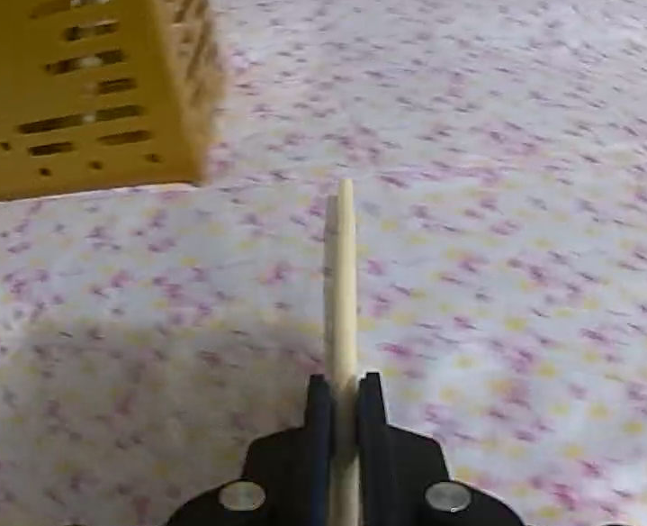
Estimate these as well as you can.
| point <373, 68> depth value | 222 millimetres. |
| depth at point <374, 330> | 149 millimetres. |
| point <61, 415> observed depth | 139 millimetres. |
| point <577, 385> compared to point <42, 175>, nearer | Point <577, 385>. |
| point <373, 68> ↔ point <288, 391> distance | 144 millimetres. |
